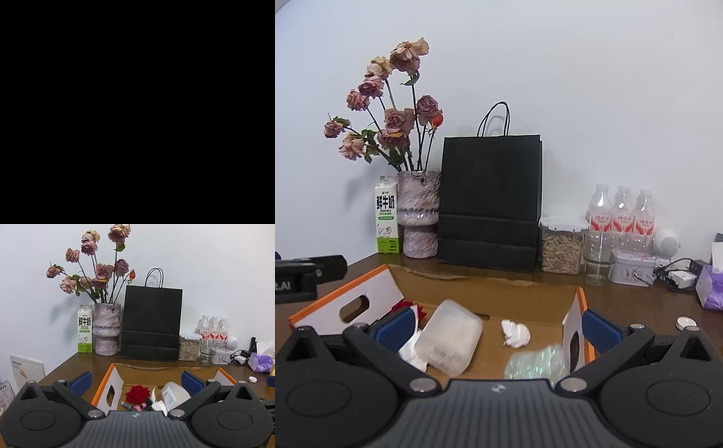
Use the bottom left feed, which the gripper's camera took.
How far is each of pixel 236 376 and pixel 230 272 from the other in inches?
22.91

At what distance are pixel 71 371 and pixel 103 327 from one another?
24.4cm

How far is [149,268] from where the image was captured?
660mm

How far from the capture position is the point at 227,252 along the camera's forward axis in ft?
1.976

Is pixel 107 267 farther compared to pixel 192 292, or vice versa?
pixel 192 292

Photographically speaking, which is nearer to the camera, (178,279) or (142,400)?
(142,400)

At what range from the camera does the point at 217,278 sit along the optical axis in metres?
0.644

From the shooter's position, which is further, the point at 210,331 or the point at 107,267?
the point at 210,331

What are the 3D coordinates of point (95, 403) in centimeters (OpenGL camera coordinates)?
(-7.1, -11.2, -20.9)

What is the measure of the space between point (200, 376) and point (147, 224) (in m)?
0.793

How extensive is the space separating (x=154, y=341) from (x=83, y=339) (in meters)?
0.339

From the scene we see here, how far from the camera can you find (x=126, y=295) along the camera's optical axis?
1.964ft

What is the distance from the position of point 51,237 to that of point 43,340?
2.302 feet

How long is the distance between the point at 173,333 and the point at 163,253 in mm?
423

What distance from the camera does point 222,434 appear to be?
0.126 ft

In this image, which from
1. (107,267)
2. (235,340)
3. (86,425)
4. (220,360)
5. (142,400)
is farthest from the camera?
(235,340)

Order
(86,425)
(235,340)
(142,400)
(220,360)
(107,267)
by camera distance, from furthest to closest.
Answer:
(235,340)
(220,360)
(107,267)
(142,400)
(86,425)

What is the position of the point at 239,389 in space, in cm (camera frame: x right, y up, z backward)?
(7.3, -3.8, -7.5)

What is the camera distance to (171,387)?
300 millimetres

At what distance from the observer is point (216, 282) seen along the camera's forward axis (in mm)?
649

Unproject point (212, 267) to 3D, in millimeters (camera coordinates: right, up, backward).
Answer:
(420, 385, -633)

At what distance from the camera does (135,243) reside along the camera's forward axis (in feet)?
2.086

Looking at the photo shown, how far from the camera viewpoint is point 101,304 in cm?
58.6
